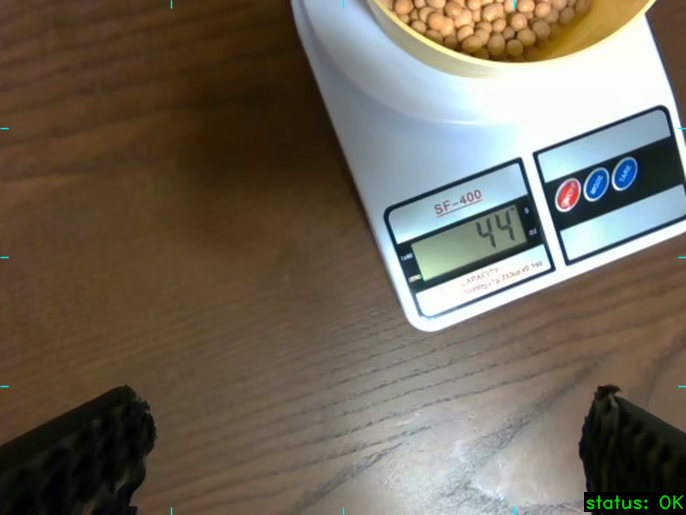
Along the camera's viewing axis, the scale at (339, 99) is 8.0 inches out.
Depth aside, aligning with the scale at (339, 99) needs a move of 0.6 inches left and 1.8 inches up.
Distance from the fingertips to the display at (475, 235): 5.3 inches.
